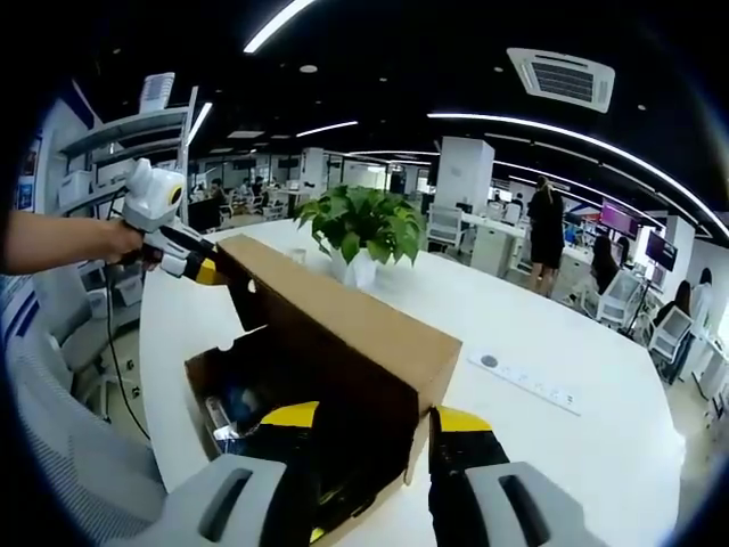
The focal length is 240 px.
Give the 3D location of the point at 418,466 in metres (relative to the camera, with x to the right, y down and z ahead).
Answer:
(0.060, 0.231, 0.257)

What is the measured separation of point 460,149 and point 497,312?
17.690ft

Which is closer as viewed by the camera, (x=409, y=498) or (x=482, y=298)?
(x=409, y=498)

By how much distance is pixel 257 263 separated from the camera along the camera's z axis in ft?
0.621

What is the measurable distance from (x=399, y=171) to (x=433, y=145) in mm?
1141

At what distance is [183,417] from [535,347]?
0.772m

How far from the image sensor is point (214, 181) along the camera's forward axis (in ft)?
16.092

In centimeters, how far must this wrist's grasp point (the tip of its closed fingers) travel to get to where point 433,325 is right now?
47.5

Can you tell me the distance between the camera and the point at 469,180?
15.415 feet

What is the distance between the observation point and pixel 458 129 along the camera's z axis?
4.196m

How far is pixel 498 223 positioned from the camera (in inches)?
121.58

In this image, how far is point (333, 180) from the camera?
5779mm

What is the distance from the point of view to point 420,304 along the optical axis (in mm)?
670

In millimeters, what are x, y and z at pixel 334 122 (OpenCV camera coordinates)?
(-911, -3954, 4484)

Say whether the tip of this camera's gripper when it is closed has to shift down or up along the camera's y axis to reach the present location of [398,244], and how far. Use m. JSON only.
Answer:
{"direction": "up", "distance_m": 0.191}

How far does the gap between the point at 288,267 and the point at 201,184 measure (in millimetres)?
6989

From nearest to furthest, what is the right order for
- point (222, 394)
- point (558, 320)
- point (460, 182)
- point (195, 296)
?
point (222, 394), point (195, 296), point (558, 320), point (460, 182)

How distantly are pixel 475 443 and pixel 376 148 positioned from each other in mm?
6772

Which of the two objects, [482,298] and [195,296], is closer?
[195,296]

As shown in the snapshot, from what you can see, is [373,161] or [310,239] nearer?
[310,239]

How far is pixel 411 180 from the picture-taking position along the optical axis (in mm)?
5624

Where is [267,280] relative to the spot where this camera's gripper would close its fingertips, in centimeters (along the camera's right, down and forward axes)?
(-8.9, -6.5, 3.6)

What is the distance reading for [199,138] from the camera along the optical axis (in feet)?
12.603

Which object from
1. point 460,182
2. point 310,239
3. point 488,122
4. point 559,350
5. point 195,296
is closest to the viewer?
point 559,350

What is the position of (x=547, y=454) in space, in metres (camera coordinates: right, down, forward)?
(0.279, 0.259, 0.246)

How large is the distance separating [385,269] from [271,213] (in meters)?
4.926

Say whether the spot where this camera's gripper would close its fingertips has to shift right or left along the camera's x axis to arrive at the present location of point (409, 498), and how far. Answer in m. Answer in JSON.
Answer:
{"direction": "right", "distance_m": 0.032}
